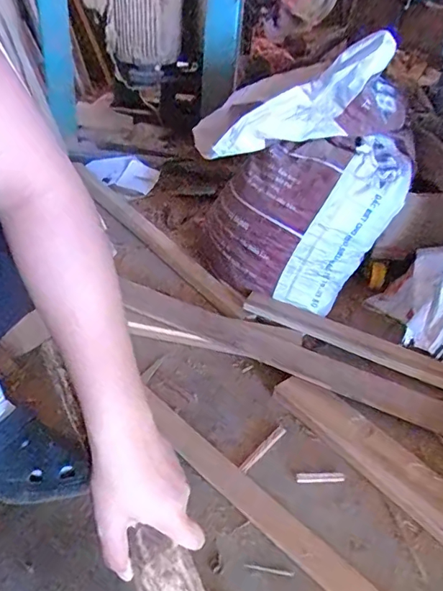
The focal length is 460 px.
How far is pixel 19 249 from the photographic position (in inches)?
14.12

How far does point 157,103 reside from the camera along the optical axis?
1.664 m

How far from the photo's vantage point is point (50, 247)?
354mm

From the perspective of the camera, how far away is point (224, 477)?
0.602 metres

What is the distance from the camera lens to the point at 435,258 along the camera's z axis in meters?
0.853

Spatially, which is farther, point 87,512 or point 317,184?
point 317,184

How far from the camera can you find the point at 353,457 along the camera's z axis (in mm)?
634

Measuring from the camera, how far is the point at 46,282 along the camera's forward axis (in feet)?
1.176

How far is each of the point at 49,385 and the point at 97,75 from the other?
4.589 ft

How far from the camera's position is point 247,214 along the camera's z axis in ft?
2.819

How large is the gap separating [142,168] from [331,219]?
27.23 inches

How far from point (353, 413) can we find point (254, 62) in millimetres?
949

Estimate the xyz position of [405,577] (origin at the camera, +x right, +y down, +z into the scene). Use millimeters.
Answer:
(205, 313, 516)

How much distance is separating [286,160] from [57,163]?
548 mm

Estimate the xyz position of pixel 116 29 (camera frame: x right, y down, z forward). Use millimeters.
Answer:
(-281, -714, 1250)

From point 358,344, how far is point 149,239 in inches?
20.28

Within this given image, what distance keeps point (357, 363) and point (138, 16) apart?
1.068 m

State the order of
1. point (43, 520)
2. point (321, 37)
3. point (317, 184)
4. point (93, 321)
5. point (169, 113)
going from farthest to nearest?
point (321, 37)
point (169, 113)
point (317, 184)
point (43, 520)
point (93, 321)

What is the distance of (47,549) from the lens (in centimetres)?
51.7

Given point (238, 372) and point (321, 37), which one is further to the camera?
point (321, 37)

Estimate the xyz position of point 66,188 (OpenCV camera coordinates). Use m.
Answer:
(-0.119, -0.082, 0.357)

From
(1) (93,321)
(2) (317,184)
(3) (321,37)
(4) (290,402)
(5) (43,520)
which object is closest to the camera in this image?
(1) (93,321)

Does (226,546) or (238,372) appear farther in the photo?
(238,372)
